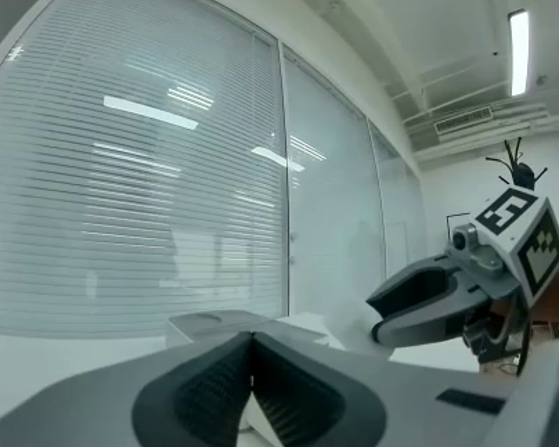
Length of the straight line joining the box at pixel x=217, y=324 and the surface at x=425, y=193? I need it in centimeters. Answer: around 394.4 centimeters
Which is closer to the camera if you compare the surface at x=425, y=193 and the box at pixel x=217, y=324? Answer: the box at pixel x=217, y=324
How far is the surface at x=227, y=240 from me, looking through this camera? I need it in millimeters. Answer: around 653 millimeters
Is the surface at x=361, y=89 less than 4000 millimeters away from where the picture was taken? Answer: yes
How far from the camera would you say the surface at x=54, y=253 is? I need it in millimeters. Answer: around 314 millimeters
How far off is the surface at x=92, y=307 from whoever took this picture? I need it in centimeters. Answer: around 35.6 centimeters
